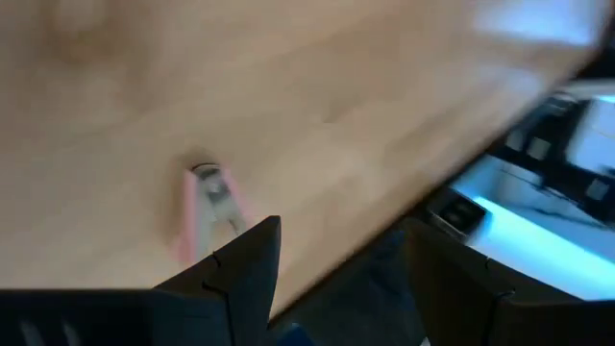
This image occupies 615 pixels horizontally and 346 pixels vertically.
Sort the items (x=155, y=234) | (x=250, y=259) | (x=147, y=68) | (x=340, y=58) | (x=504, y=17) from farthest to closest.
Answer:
(x=504, y=17) > (x=340, y=58) > (x=155, y=234) > (x=147, y=68) > (x=250, y=259)

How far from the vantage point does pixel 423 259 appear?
87 mm

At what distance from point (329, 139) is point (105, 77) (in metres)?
0.122

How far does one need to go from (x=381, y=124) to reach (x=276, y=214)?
99 mm

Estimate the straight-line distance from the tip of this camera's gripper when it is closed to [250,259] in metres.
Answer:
0.045

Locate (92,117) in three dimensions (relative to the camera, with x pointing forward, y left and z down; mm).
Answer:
(111, 79, -21)

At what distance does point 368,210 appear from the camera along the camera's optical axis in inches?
10.62

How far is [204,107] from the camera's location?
0.445 feet

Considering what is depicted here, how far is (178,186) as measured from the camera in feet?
0.476

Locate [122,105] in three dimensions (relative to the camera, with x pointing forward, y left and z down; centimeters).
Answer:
(11.5, 7.0, -2.6)

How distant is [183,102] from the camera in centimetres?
12.9

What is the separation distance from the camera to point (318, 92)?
173 millimetres

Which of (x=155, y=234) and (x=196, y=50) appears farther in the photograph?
(x=155, y=234)

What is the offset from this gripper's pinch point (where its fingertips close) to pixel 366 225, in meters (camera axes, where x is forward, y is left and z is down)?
(0.172, -0.041, 0.025)

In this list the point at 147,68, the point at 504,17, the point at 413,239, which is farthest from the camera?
the point at 504,17

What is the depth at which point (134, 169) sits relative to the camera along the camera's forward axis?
0.129 meters

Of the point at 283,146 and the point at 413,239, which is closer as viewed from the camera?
the point at 413,239

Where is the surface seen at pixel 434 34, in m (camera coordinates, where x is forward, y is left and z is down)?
(0.215, -0.087, -0.099)

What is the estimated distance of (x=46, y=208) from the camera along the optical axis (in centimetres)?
11.5

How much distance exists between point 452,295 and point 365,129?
0.508 feet

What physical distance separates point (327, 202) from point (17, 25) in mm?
179

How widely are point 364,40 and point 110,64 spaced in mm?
128

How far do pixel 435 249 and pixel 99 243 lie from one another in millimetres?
136

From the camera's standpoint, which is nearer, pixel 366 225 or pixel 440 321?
pixel 440 321

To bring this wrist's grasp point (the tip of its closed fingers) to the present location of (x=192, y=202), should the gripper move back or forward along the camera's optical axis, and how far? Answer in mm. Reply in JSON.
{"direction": "forward", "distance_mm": 42}

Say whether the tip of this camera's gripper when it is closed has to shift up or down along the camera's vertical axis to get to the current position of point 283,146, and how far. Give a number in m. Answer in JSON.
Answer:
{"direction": "up", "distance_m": 0.036}

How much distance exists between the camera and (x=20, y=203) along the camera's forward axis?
0.358 ft
